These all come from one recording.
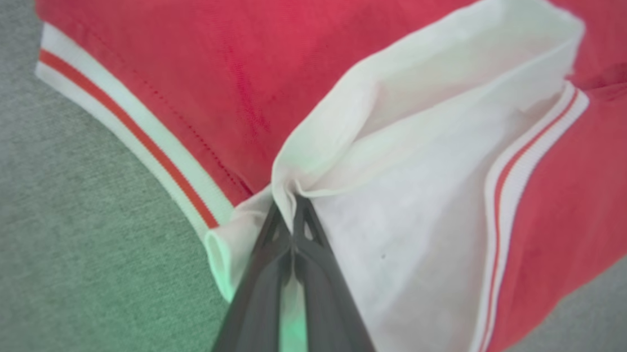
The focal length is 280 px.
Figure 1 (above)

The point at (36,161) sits 10 cm from the camera.
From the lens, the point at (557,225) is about 14 cm away.
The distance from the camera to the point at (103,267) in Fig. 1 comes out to 11 cm.
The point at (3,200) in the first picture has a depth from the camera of 10 cm.
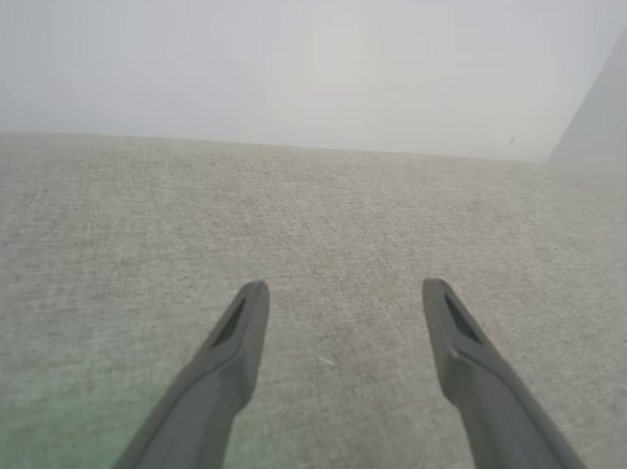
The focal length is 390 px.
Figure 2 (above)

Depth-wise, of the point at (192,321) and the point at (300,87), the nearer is the point at (192,321).
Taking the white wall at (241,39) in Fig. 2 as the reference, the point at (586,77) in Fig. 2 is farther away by 16 cm.
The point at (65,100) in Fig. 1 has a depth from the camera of 10 cm.
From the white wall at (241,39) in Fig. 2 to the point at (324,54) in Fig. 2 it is 8 cm.
